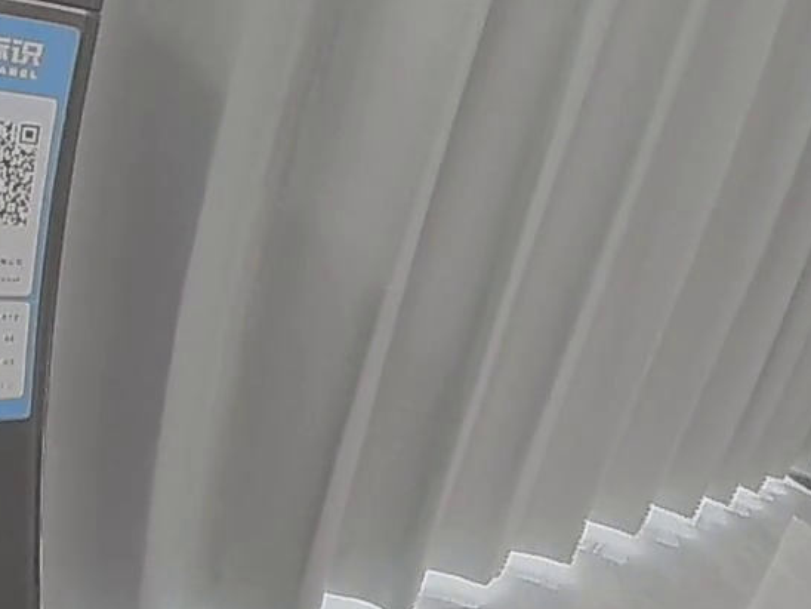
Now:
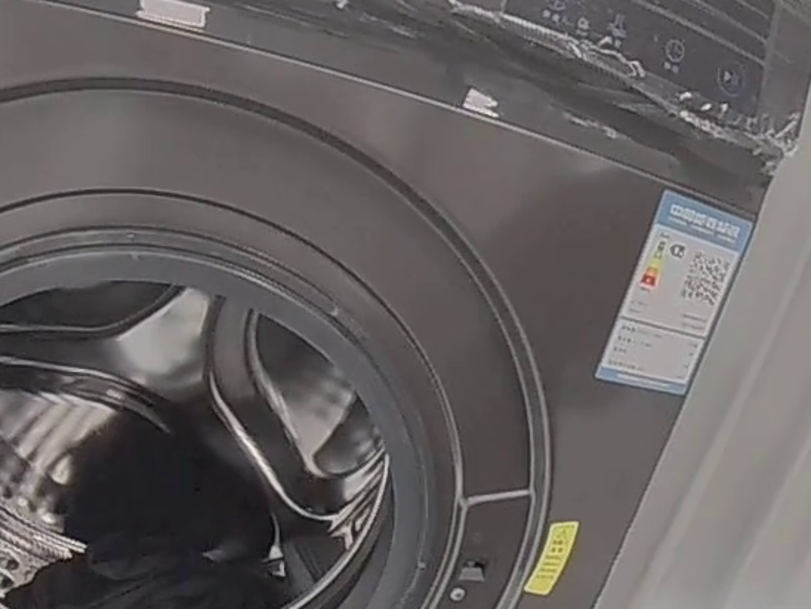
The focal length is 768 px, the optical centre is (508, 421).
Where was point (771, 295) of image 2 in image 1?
[405, 182]
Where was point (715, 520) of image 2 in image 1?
[388, 469]
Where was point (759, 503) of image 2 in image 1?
[439, 439]
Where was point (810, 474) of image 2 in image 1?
[498, 395]
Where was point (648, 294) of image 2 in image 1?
out of view
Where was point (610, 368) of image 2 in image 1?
out of view
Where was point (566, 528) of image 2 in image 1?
out of view
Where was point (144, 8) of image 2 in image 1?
out of view
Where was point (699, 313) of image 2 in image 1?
out of view
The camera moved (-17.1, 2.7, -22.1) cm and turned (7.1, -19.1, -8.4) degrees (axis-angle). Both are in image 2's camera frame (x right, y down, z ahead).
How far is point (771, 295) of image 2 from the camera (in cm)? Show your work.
Same point in image 1: (405, 182)
Lens distortion: too large to triangulate
Estimated depth: about 99.8 cm
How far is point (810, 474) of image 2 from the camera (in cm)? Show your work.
Same point in image 1: (498, 395)
Lens distortion: too large to triangulate
Estimated depth: about 121.1 cm
